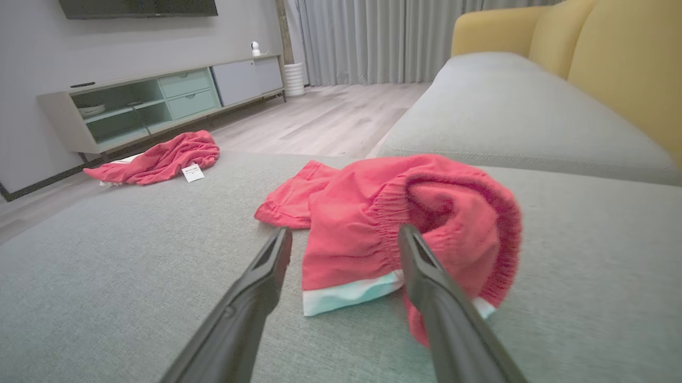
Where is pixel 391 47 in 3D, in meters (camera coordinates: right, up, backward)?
(0.638, 2.097, -3.291)

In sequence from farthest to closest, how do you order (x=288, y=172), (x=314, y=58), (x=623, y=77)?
1. (x=314, y=58)
2. (x=623, y=77)
3. (x=288, y=172)

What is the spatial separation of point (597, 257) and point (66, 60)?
8.449ft

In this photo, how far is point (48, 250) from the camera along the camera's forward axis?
0.312 meters

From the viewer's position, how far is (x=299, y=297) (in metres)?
0.202

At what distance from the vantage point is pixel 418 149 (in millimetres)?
555

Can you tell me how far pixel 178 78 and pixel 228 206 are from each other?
6.938ft

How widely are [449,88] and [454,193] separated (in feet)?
3.167

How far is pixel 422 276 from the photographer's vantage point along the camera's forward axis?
81 mm

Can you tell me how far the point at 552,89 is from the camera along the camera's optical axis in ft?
2.606

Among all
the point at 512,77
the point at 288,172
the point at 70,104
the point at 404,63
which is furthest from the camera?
the point at 404,63

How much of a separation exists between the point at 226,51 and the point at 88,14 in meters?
1.207

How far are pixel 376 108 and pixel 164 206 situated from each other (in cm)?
225.4

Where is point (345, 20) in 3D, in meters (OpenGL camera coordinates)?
(0.052, 2.485, -3.334)

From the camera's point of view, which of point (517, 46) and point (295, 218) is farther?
point (517, 46)

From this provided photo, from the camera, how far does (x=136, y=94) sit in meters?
1.733

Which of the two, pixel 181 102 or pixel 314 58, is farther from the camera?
pixel 314 58

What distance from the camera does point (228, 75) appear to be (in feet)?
7.395

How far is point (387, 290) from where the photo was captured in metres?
0.171

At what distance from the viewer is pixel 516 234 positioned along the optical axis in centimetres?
14.2

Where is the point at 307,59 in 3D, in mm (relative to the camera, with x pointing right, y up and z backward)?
(-492, 2245, -3801)

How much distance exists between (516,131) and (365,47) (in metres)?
3.520
